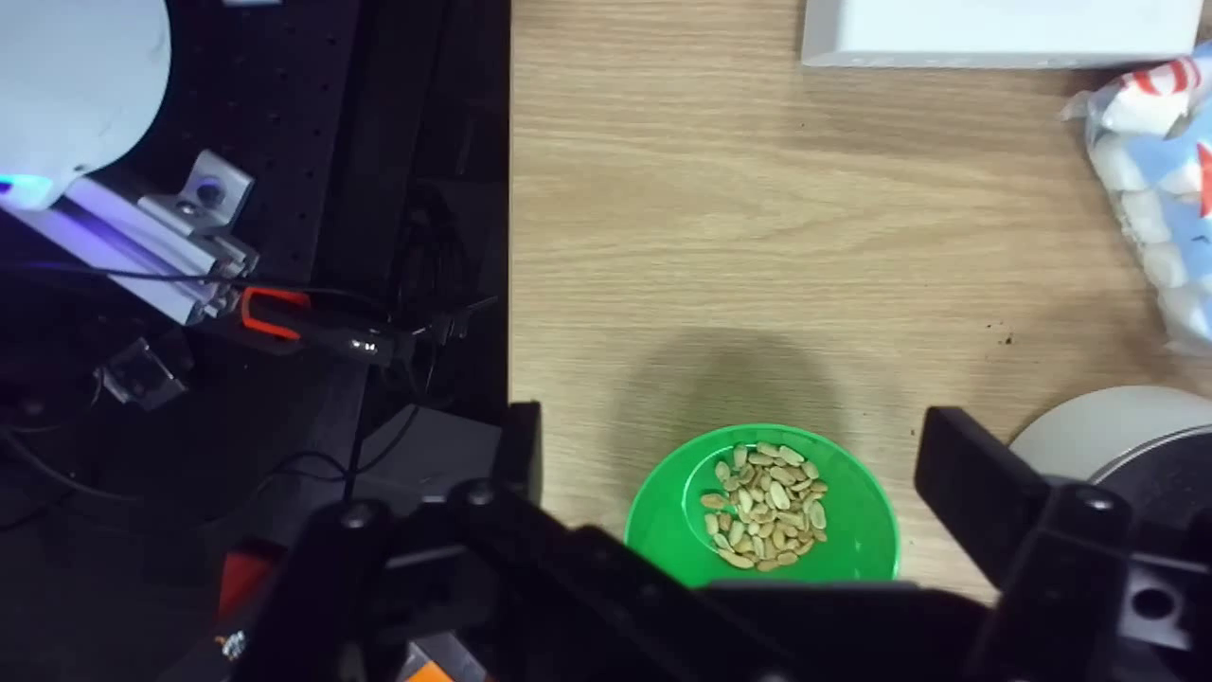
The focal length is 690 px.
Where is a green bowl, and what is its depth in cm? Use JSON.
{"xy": [667, 533], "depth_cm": 44.4}
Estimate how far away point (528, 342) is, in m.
0.460
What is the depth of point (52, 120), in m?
0.338
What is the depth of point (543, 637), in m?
0.096
